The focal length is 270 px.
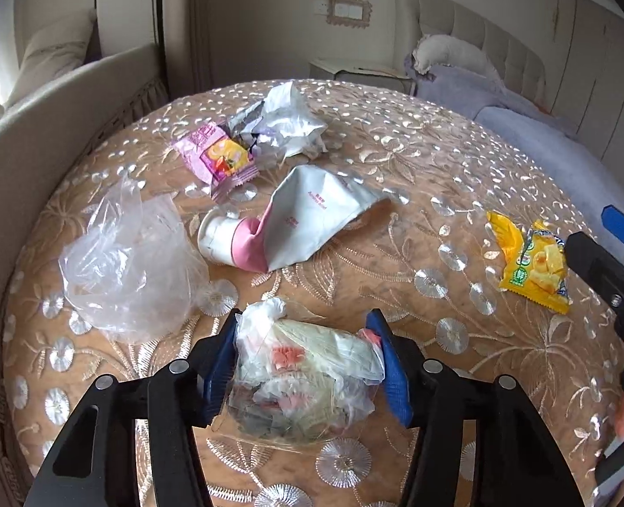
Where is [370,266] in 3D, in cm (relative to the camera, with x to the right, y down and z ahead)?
(3.7, 0.8, 16.6)

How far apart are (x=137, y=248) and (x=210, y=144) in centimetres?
13.1

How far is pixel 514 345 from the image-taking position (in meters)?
0.132

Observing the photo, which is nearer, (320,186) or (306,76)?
(320,186)

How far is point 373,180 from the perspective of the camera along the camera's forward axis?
23.0 centimetres

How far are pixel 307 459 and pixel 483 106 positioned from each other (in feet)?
4.143

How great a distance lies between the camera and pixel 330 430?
7.6cm

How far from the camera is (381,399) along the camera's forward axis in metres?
0.112

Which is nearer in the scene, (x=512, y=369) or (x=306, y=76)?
(x=512, y=369)

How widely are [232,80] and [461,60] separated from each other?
51.71 inches

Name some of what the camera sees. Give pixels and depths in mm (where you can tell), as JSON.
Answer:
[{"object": "loose clear plastic bag", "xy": [129, 265]}, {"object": "embroidered cloth", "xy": [411, 170], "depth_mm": 249}, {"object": "pink snack wrapper", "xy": [220, 157], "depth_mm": 188}, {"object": "squeezed white-and-pink tube", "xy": [285, 226], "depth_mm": 153}]

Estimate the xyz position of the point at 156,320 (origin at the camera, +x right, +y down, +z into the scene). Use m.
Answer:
(-0.075, 0.033, 0.111)

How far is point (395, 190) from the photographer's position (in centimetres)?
22.0

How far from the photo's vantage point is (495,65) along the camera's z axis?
1265 mm

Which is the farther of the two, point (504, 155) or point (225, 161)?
point (504, 155)

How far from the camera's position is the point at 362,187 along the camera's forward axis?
6.69 inches

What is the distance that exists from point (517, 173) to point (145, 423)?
483mm

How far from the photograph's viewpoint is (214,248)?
0.138 metres
